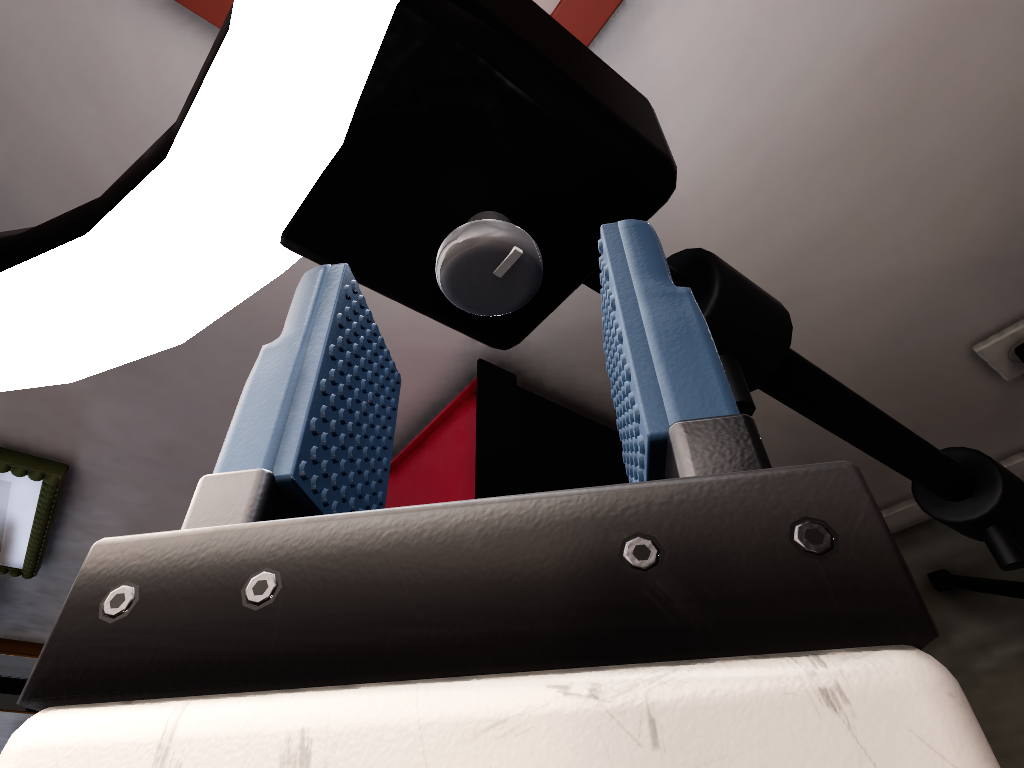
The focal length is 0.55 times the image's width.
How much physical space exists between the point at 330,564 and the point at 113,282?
0.459ft

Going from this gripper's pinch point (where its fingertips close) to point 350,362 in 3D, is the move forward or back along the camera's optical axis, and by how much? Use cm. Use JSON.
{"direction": "back", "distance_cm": 1.9}

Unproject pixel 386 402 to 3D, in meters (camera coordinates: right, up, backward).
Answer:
(-0.028, -0.004, -0.130)

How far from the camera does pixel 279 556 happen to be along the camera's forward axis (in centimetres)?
6.8

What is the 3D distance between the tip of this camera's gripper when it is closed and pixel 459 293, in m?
0.01

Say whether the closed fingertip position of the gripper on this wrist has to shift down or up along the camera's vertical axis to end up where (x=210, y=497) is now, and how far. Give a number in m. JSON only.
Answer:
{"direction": "down", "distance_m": 0.033}

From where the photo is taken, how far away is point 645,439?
3.24 inches

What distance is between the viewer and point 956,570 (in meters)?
0.82

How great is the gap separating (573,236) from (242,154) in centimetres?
8.1

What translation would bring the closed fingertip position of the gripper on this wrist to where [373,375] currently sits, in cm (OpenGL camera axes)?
(-2.4, -1.5, 0.7)

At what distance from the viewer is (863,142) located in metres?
0.42

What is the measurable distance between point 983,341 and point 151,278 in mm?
721

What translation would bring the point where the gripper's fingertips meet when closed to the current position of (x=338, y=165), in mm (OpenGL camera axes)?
(-35, 35, -5)

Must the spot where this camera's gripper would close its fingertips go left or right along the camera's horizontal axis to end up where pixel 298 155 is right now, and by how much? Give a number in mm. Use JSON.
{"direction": "left", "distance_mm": 43}

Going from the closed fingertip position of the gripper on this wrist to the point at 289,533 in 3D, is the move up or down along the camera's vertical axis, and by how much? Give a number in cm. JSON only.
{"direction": "down", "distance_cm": 3.5}

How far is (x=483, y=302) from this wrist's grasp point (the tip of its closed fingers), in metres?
0.01

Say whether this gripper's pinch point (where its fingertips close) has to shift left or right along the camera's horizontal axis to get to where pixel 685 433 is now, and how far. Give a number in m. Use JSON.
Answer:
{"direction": "right", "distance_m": 0.029}

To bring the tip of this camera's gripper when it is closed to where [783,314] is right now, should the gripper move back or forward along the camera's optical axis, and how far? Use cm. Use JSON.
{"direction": "forward", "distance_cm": 7.1}

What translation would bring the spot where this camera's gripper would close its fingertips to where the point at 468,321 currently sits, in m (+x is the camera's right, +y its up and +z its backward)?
(-0.008, 0.002, -0.044)

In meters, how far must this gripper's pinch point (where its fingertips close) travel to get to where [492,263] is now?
0.01
